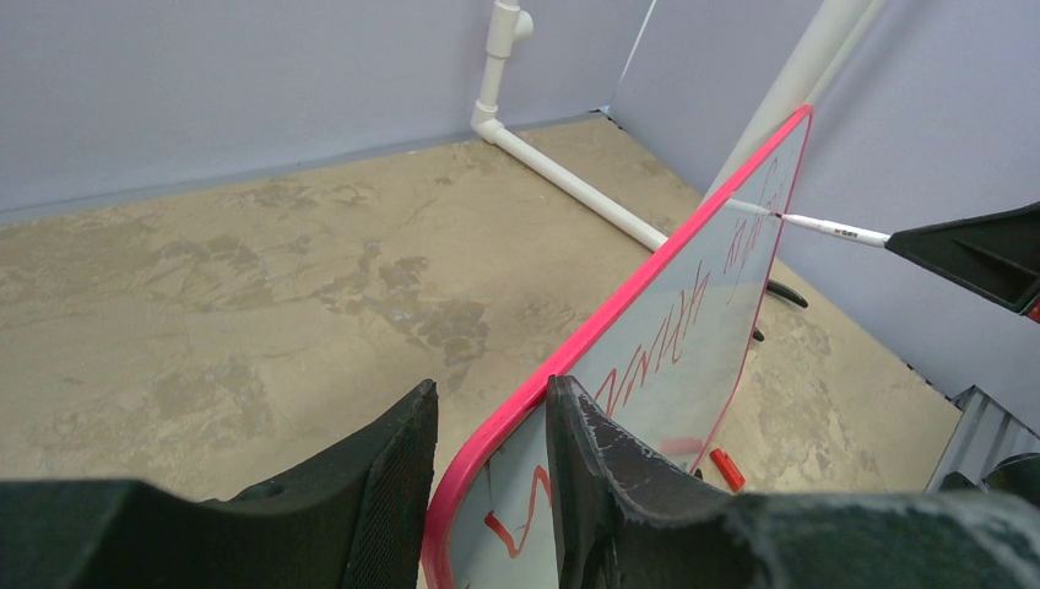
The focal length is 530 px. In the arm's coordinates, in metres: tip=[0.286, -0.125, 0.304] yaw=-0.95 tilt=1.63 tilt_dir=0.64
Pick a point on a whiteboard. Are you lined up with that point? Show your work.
Whiteboard: at (655, 355)
Where the gripper would land, going straight down: below the picture
Gap right in the picture ~ 0.081 m
Gap up in the picture ~ 0.065 m
Picture right, in the arm's axes = (cos(yaw), sin(yaw)) = (cos(-0.95), sin(-0.95)) = (0.582, -0.813)
Picture up, in the arm's axes = (-sin(yaw), cos(yaw)) = (0.813, 0.582)
Move = gap right * picture right + gap up * picture up = 0.081 * (0.582, -0.813) + 0.065 * (0.813, 0.582) = (0.100, -0.028) m
Target = tip + move = (0.286, -0.125) + (0.100, -0.028) = (0.386, -0.153) m
Length of the move = sqrt(0.100**2 + (-0.028)**2) = 0.104 m
Lined up (within 0.02 m)? 0.104 >= 0.02, so no
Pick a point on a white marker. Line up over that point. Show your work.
White marker: at (846, 232)
Where the gripper would land, going straight down: below the picture
Gap right in the picture ~ 0.257 m
Gap up in the picture ~ 0.212 m
Picture right, in the arm's axes = (cos(yaw), sin(yaw)) = (cos(-0.95), sin(-0.95)) = (0.582, -0.813)
Picture up, in the arm's axes = (-sin(yaw), cos(yaw)) = (0.813, 0.582)
Move = gap right * picture right + gap up * picture up = 0.257 * (0.582, -0.813) + 0.212 * (0.813, 0.582) = (0.322, -0.086) m
Target = tip + move = (0.286, -0.125) + (0.322, -0.086) = (0.608, -0.211) m
Length of the move = sqrt(0.322**2 + (-0.086)**2) = 0.333 m
Lined up before the move (within 0.02 m)? 0.333 >= 0.02, so no
